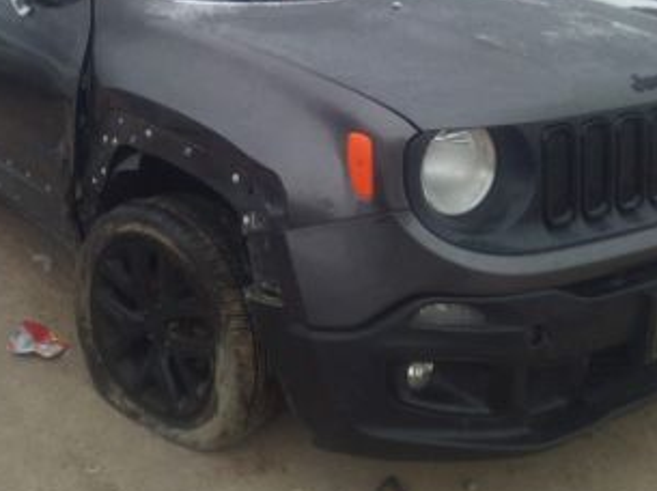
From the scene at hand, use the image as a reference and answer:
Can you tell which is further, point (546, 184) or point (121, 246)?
point (121, 246)

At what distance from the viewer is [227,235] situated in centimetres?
289

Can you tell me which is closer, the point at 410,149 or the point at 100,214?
the point at 410,149

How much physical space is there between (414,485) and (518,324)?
836 millimetres

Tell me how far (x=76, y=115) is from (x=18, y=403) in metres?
1.01

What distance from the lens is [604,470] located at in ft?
10.7

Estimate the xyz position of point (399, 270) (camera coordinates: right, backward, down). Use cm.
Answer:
(17, -246, 6)

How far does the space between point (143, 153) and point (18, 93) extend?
84 cm

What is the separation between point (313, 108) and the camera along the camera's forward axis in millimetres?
2523

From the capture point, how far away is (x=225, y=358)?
2915 millimetres

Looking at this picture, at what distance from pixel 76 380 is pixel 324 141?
1636mm

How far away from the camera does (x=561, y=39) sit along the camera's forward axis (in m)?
3.00

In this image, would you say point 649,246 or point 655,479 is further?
point 655,479

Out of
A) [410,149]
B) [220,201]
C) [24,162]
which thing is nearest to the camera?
[410,149]

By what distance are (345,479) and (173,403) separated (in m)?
0.57

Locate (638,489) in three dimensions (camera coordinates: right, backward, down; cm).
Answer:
(91, -318, 71)

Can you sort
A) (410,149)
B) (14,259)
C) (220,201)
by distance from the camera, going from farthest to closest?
(14,259)
(220,201)
(410,149)

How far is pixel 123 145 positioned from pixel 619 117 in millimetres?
1415

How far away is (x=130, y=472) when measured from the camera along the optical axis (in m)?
3.13

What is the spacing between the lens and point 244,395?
2.94m

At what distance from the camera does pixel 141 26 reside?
3.04m

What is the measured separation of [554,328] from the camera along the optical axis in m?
2.56

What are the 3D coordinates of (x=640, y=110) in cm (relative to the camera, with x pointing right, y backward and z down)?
(82, -275, -36)
